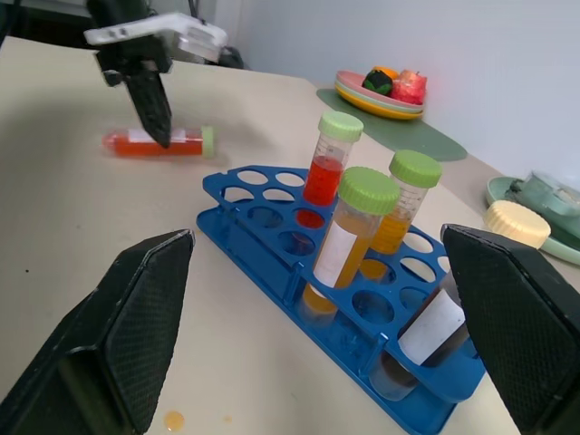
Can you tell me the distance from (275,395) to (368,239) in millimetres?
110

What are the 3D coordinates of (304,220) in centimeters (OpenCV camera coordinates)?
(1.6, 0.3, 30.1)

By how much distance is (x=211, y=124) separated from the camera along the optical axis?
1.667 ft

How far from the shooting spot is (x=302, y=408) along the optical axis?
212 mm

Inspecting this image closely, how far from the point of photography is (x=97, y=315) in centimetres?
6.0

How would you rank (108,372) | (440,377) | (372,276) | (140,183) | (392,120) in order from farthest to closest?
1. (392,120)
2. (140,183)
3. (372,276)
4. (440,377)
5. (108,372)

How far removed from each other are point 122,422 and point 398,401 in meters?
0.205

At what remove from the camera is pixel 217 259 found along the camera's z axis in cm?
29.8

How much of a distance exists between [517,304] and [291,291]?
200 millimetres

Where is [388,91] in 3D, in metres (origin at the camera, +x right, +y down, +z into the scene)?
(0.210, -0.257, 0.728)

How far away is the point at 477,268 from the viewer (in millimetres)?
84

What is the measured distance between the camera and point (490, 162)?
0.631 m

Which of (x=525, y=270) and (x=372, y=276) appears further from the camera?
(x=372, y=276)

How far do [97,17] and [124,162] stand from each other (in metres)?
0.137

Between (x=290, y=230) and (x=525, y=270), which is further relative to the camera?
(x=290, y=230)

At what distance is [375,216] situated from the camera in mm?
211

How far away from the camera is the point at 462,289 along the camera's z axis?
90 mm

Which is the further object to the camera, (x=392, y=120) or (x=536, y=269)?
(x=392, y=120)

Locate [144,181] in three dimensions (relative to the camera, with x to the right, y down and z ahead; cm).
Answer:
(-14.2, -3.6, 36.0)

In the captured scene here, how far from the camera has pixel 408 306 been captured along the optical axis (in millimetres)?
251

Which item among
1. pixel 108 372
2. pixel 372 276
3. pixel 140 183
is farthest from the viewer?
pixel 140 183

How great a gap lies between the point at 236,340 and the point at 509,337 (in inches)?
7.65

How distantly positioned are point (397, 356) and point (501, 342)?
0.473 ft
